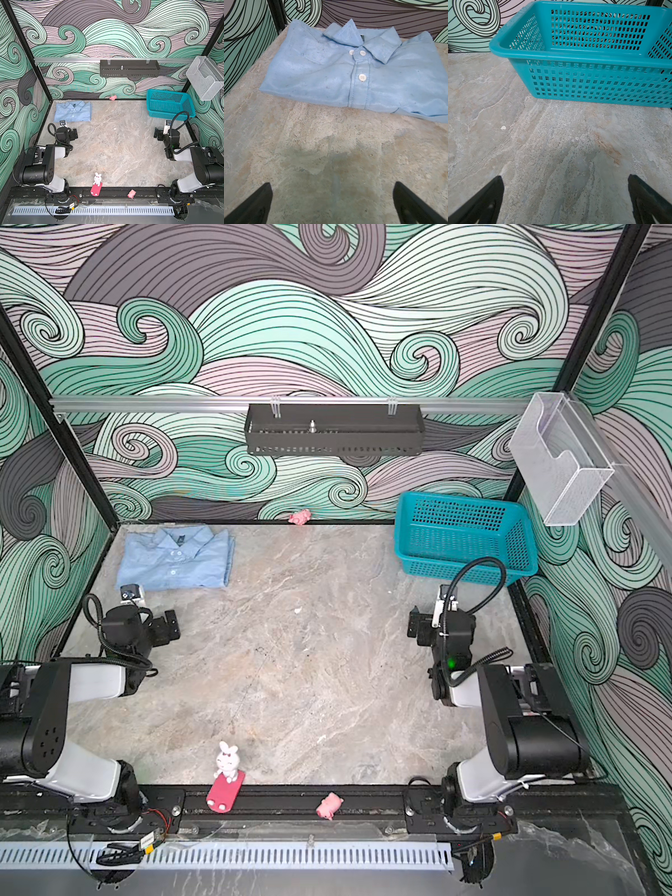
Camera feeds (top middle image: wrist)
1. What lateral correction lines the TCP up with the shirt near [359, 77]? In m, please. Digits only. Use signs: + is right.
0.043
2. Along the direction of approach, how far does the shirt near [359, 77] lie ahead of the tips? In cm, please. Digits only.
13.0
